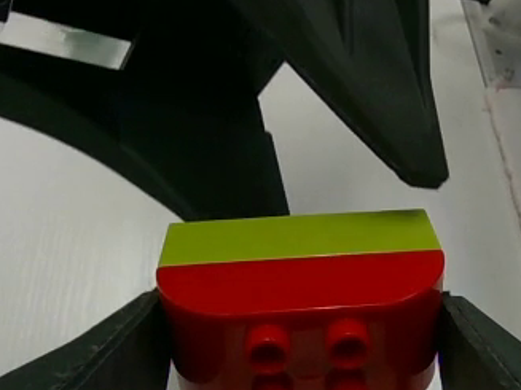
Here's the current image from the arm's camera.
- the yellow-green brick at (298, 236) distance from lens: 14cm
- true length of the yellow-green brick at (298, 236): 6cm
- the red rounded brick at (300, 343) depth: 13cm
